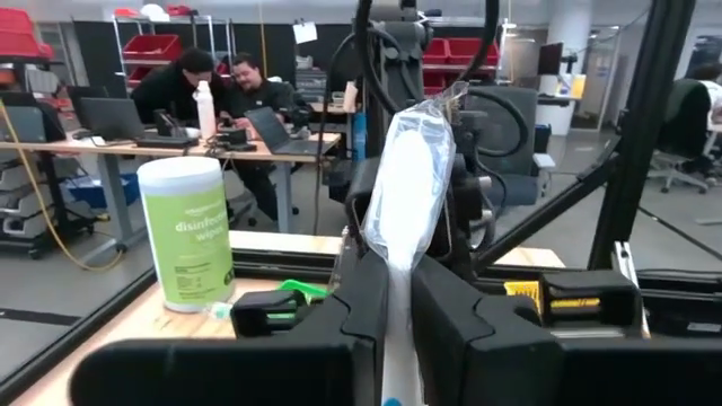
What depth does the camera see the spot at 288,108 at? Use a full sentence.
Seen from the camera, the spot at 288,108 lies at a depth of 232.8 cm.
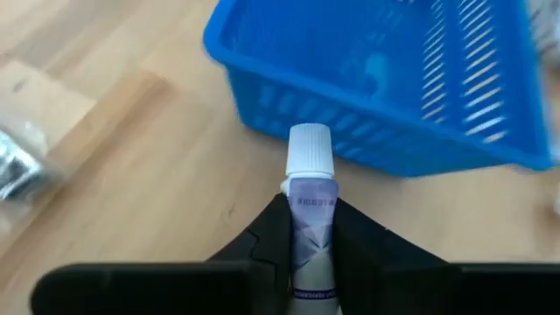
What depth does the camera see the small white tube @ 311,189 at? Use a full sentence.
Seen from the camera, the small white tube @ 311,189 lies at a depth of 8.9 cm.
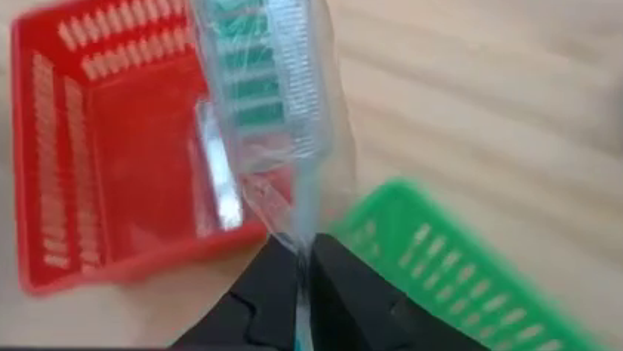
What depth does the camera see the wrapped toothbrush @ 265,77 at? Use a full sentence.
Seen from the camera, the wrapped toothbrush @ 265,77 lies at a depth of 10.7 cm.
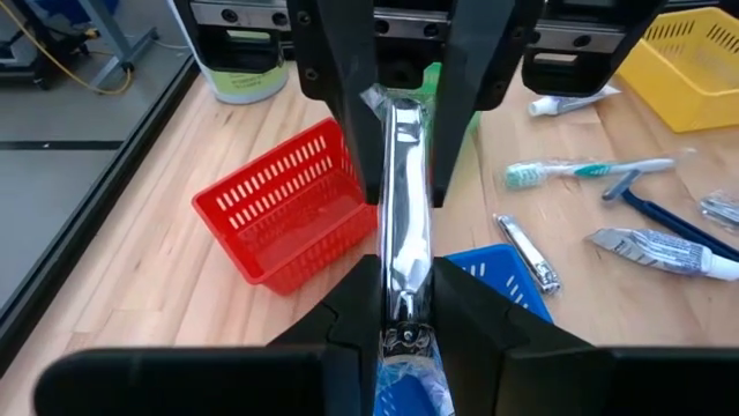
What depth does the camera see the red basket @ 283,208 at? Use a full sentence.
Seen from the camera, the red basket @ 283,208 lies at a depth of 36.5 cm.
